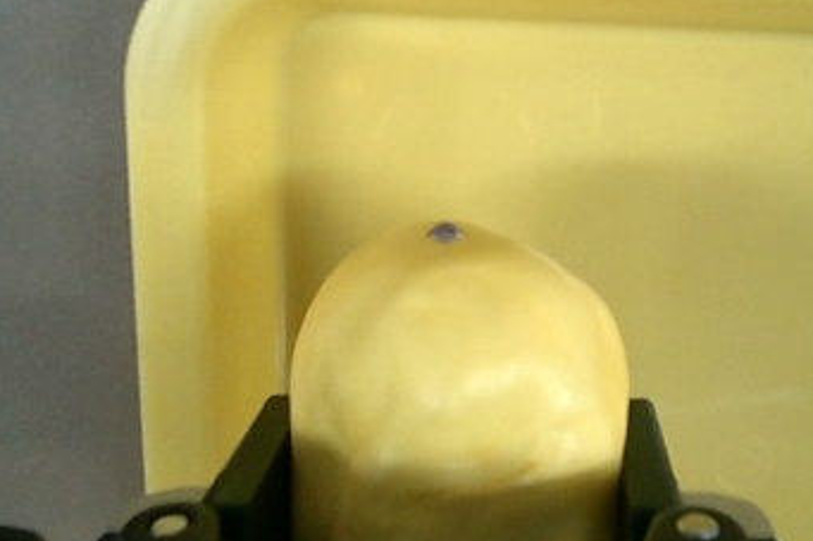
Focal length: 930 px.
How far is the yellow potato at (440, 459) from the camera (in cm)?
13.7
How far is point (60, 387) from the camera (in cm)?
21.1
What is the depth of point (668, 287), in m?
0.209
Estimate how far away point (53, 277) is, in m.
0.206
